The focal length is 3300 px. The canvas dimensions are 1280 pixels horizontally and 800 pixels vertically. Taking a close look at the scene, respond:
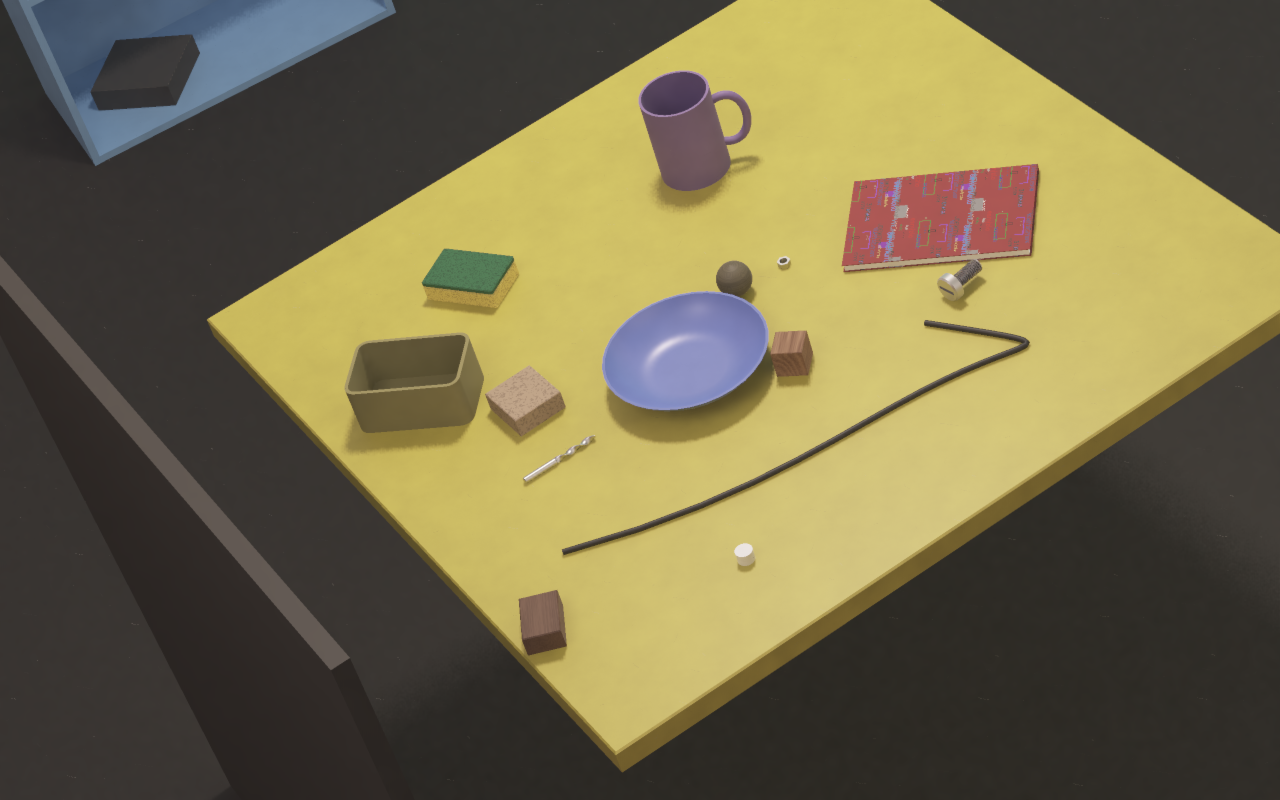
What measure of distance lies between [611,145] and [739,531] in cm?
68.0

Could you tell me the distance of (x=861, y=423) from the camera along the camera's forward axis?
3.39 meters

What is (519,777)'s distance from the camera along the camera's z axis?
4.08 meters

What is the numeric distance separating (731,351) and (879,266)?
0.19 metres

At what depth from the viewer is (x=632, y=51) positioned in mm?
5108

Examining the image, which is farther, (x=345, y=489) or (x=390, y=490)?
(x=345, y=489)

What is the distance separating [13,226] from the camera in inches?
203.83

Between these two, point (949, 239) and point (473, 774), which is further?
point (473, 774)

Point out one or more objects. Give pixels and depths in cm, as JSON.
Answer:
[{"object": "mug", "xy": [689, 129], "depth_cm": 368.7}]

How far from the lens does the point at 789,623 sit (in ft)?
10.57

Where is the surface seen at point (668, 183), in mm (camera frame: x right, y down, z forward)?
(32, -246, 3757)

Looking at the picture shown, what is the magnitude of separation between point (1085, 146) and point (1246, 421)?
713 mm

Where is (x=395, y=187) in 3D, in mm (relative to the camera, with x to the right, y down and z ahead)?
(-370, -322, 5006)

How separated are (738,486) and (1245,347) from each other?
53.6 cm

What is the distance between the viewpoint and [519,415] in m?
3.50

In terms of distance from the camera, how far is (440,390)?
351.9cm

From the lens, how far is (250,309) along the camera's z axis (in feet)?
12.43

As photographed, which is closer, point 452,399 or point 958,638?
point 452,399
